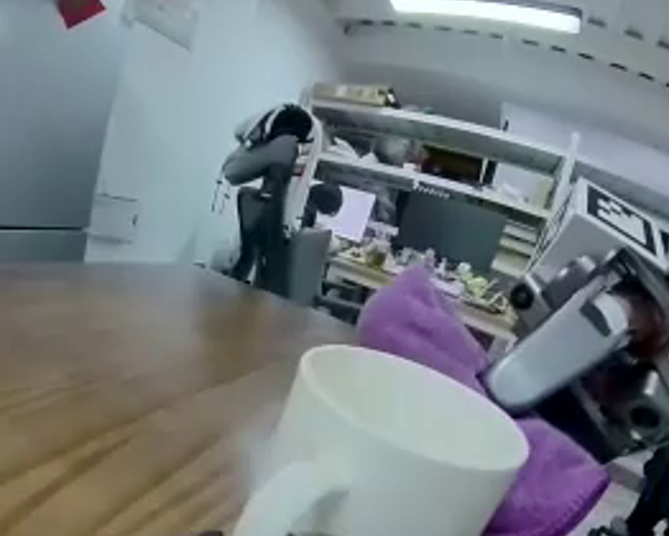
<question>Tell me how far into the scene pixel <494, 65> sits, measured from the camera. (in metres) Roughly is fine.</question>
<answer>3.30 metres</answer>
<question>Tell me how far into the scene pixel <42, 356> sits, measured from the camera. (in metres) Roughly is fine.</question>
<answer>0.22 metres</answer>
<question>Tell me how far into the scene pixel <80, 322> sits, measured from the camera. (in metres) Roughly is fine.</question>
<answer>0.31 metres</answer>
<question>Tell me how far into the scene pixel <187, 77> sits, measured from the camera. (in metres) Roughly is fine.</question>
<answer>1.88 metres</answer>
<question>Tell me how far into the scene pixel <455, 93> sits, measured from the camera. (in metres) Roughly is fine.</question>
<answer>3.58 metres</answer>
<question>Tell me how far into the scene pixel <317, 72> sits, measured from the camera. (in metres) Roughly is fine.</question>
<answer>3.34 metres</answer>
